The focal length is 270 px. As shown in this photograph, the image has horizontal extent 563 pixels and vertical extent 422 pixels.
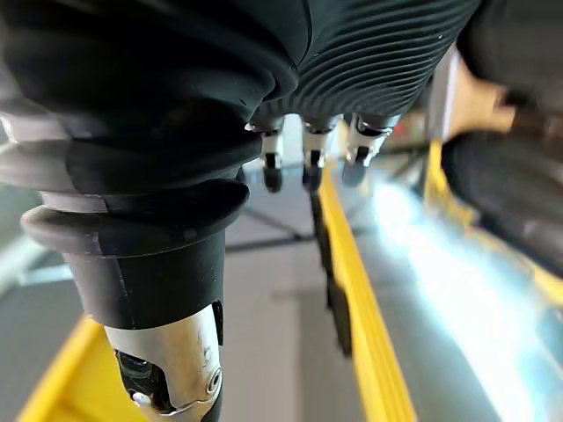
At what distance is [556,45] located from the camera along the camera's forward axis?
0.769 ft

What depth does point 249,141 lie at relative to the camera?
0.067 m

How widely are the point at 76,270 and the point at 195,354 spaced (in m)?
0.039

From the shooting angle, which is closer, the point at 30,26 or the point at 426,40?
the point at 30,26

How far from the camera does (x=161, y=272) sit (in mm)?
64

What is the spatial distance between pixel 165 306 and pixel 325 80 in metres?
0.079

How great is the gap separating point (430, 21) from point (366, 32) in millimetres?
17

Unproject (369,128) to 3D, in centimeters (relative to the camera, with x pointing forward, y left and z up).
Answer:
(12.7, -4.3, 4.4)

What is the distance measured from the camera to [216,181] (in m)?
0.067

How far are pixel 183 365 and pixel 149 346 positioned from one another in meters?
0.012

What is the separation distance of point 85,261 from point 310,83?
0.079 metres

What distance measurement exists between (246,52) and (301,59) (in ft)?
0.065

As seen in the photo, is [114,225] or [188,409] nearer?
[114,225]

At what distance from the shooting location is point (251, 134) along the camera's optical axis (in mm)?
69

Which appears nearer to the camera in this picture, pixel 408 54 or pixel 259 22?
pixel 259 22

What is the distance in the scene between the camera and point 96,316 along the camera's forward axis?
0.223 feet

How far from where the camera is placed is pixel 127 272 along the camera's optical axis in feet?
0.203

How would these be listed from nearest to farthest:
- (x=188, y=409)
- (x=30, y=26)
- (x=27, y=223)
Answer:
1. (x=30, y=26)
2. (x=27, y=223)
3. (x=188, y=409)

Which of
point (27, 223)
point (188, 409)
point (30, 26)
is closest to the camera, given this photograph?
point (30, 26)

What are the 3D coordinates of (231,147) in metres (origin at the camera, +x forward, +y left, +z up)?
(0.062, 0.010, 0.017)

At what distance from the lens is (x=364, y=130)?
0.427 feet

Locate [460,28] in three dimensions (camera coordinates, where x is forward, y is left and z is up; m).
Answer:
(0.074, -0.051, 0.054)

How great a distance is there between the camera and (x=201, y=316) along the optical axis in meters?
0.075
